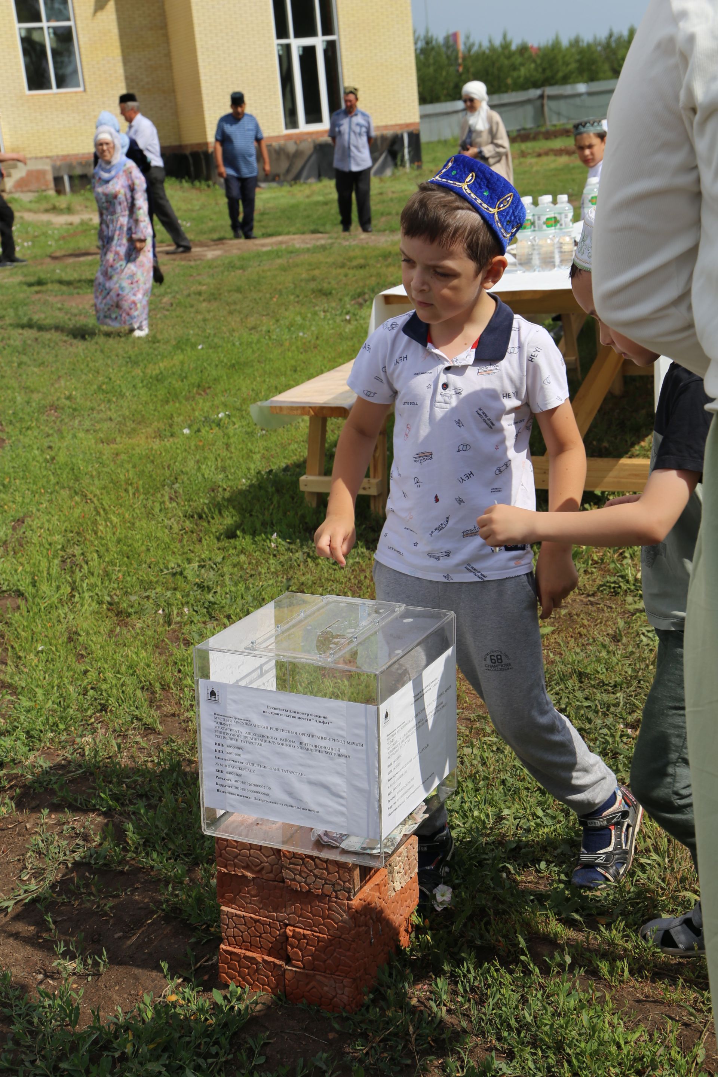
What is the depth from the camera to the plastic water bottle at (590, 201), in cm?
497.7
